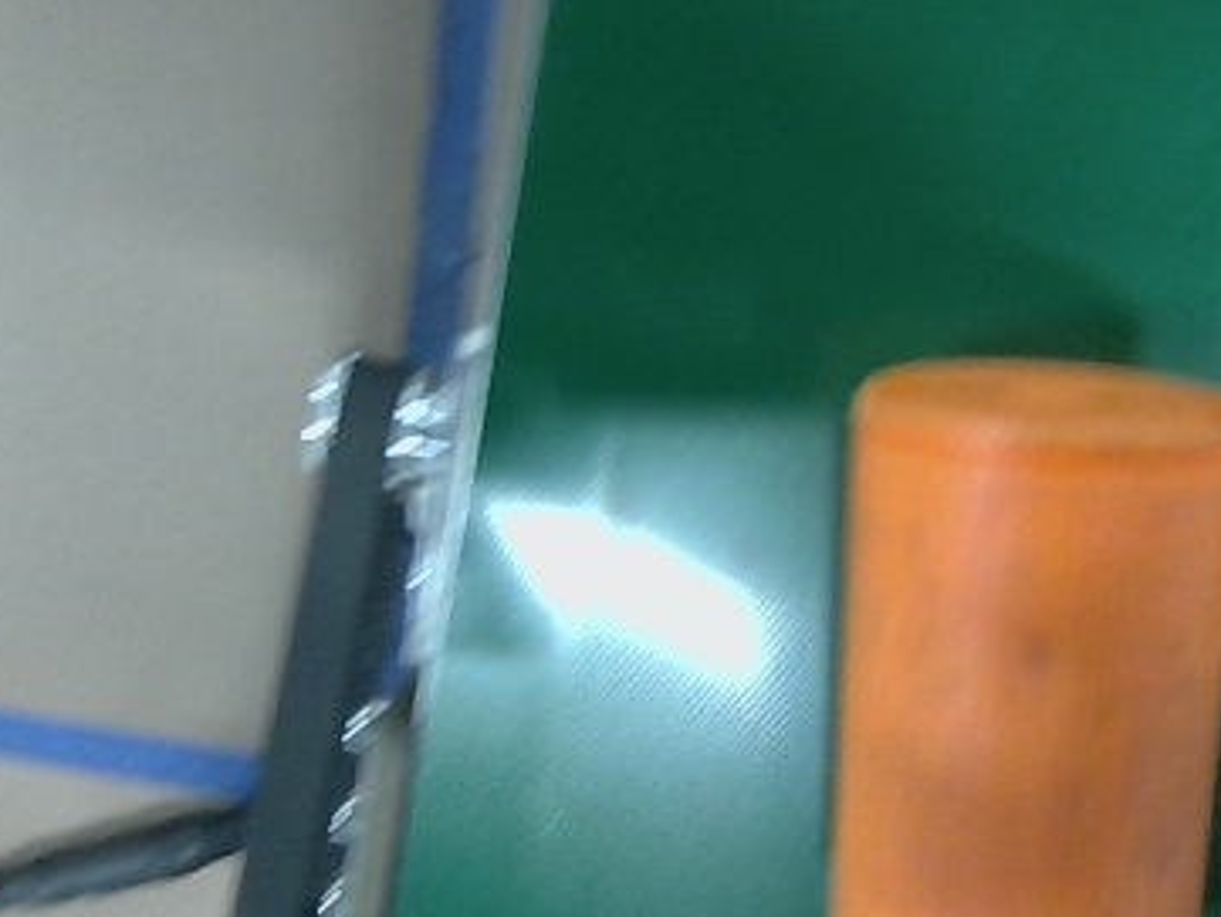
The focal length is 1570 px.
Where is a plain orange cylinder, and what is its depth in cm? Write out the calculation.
Pixel: (1040, 712)
Endpoints: (836, 715), (1217, 745)
Apparent span = sqrt((1217 - 836)^2 + (745 - 715)^2) = 382 px
Real span: about 4.8 cm
Distance from the camera = focal length * real span / apparent span = 1570 * 4.8 / 382 = 19.7 cm
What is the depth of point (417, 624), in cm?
24.5
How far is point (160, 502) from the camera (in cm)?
28.5
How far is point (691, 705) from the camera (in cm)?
21.7
